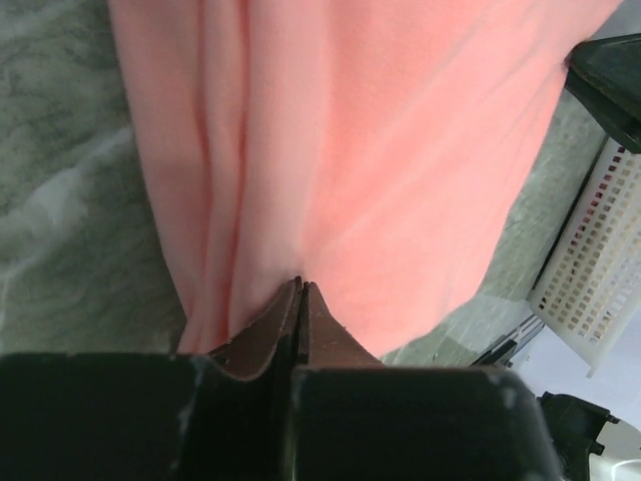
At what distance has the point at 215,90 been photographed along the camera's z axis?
0.101 m

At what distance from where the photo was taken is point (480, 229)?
0.805 feet

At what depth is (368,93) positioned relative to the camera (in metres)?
0.134

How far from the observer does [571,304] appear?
1.563 ft

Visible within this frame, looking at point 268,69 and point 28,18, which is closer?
point 28,18

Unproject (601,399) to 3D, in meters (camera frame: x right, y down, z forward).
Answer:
(0.501, 0.277, 0.687)

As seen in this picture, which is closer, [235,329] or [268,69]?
[268,69]

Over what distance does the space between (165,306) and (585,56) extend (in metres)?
0.243

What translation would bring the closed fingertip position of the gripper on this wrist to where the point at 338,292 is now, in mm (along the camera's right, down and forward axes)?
(14, 4, 25)

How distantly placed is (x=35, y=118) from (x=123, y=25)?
0.029m

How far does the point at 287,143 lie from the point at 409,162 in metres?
0.072

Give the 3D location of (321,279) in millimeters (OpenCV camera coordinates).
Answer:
(1, 15, 163)

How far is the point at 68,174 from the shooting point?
9.9 cm

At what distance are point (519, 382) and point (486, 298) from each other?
0.397 metres

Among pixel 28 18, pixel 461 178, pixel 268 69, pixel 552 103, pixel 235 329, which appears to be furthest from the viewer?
pixel 552 103

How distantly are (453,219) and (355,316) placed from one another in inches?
3.09

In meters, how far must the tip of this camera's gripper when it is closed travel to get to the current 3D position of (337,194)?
0.038

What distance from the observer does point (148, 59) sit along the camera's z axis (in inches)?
3.69

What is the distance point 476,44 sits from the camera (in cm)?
15.6

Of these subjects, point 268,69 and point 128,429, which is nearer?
point 128,429

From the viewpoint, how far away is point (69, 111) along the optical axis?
0.304 ft

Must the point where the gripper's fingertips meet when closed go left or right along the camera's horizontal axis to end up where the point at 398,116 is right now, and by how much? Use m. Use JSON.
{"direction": "right", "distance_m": 0.036}

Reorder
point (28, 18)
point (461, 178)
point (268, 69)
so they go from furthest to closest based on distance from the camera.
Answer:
1. point (461, 178)
2. point (268, 69)
3. point (28, 18)

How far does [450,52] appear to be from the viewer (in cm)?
14.7

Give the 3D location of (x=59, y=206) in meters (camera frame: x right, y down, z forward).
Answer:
(-0.067, -0.009, 0.100)

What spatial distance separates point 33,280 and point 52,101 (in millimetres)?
47

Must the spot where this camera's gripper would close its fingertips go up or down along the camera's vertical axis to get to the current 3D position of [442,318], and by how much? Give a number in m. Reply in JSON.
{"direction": "down", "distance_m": 0.031}
